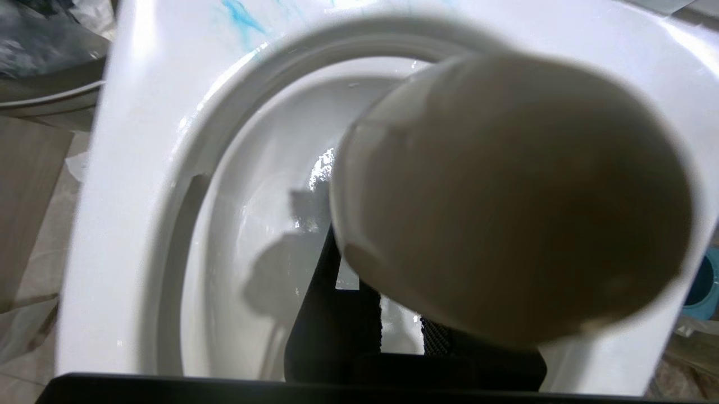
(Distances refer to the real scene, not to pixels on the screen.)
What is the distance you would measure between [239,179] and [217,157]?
0.121 ft

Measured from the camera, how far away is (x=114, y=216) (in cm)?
20.2

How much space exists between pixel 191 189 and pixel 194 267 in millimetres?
65

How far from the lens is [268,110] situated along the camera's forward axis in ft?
0.867

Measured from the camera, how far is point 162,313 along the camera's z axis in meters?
0.236

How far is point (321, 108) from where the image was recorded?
0.295 metres

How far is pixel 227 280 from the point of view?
0.989 ft

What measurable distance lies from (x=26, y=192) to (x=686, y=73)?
0.791 m

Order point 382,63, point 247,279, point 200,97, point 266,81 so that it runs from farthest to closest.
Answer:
point 247,279 > point 382,63 > point 266,81 > point 200,97

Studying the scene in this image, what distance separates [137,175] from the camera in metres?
0.203

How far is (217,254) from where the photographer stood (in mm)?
290

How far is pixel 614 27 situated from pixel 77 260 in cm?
34.9

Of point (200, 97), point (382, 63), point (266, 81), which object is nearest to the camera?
point (200, 97)

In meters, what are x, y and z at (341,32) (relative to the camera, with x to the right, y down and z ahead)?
(-0.012, -0.106, 0.225)

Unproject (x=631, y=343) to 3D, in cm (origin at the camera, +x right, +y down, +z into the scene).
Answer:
(17.7, 9.2, 23.3)

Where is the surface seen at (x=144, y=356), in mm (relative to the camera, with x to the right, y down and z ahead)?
(-131, 93, 218)

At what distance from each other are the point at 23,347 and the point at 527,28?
30.79 inches

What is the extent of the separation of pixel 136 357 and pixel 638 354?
31.3 cm

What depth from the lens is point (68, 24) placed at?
38.5 centimetres

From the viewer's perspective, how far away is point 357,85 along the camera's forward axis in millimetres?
284

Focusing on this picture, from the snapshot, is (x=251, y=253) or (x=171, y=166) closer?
(x=171, y=166)
